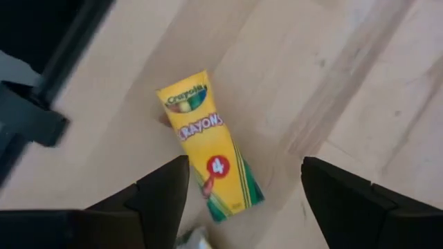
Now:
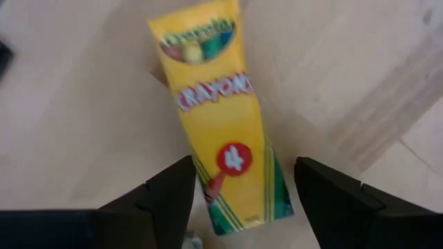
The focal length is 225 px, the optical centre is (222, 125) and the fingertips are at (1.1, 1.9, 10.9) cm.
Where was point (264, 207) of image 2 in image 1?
[243, 197]
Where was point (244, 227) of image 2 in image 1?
[233, 213]
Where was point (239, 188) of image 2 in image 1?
[225, 186]
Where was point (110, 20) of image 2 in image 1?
[130, 91]
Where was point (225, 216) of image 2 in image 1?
[219, 207]
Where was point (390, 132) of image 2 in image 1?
[319, 135]
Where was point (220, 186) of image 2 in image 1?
[212, 186]
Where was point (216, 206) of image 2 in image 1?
[211, 201]
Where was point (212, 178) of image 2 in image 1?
[206, 181]
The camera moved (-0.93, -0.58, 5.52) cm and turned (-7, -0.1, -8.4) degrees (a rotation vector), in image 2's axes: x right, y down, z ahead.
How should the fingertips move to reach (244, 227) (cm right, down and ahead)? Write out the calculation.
Match in image 1: (233, 213)
Lens distortion: small
Without the rotation = (233, 213) rotated by (7, 0.1, 8.4) degrees = (222, 183)
Parallax in y = 183 − 227 = -44 px
Pixels from centre = 183 − 125 = 58 px
Depth = (focal length × move down − pixels from centre × move ahead) ÷ parallax = (225 × (-0.58) − 58 × 5.52) ÷ (-44) = (-130.5 − 320.16) ÷ (-44) = -450.66 ÷ (-44) = 10.2 cm
Right of the camera = (x − centre x) × depth ÷ focal length = (244 − 222) × 10.2 ÷ 225 = 1.0 cm
Down from the camera = (y − centre y) × depth ÷ focal length = (227 − 125) × 10.2 ÷ 225 = 4.6 cm
From the fingertips = (right, down, depth) − fingertips = (1.0, 4.6, 10.2) − (1.1, 1.9, 10.9) = (-0.1, 2.7, -0.7) cm
If I closed now, would that point be between the fingertips? no
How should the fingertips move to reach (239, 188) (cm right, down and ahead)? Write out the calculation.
Match in image 1: (225, 186)
Lens distortion: small
Without the rotation = (225, 186) rotated by (7, 0.1, 8.4) degrees = (219, 157)
Parallax in y = 157 − 188 = -31 px
Pixels from centre = 157 − 125 = 32 px
Depth = (focal length × move down − pixels from centre × move ahead) ÷ parallax = (225 × (-0.58) − 32 × 5.52) ÷ (-31) = (-130.5 − 176.64) ÷ (-31) = -307.14 ÷ (-31) = 9.9 cm
Right of the camera = (x − centre x) × depth ÷ focal length = (239 − 222) × 9.9 ÷ 225 = 0.7 cm
Down from the camera = (y − centre y) × depth ÷ focal length = (188 − 125) × 9.9 ÷ 225 = 2.8 cm
From the fingertips = (right, down, depth) − fingertips = (0.7, 2.8, 9.9) − (1.1, 1.9, 10.9) = (-0.4, 0.9, -1.0) cm
If I closed now, would that point be between the fingertips? yes
